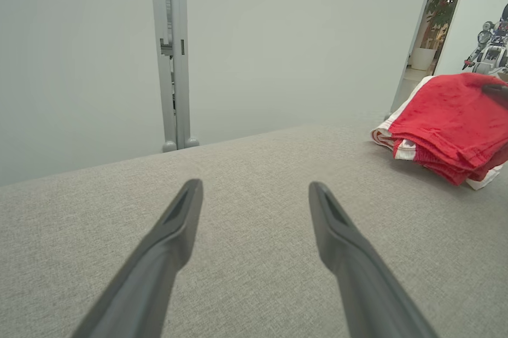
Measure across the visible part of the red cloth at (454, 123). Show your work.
Physical size ~ 14.9 cm
Edges: (422, 87), (493, 167)
Size in pixels = sqrt((493 - 422)**2 + (167 - 87)**2) = 107 px
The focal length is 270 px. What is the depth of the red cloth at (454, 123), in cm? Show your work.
Distance = focal length * physical size / size in pixels = 270 * 14.9 / 107 = 37.6 cm
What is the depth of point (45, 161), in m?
0.605
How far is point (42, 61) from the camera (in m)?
0.528
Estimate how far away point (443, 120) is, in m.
0.361
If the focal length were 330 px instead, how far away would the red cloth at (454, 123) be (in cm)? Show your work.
Distance = focal length * physical size / size in pixels = 330 * 14.9 / 107 = 46.0 cm
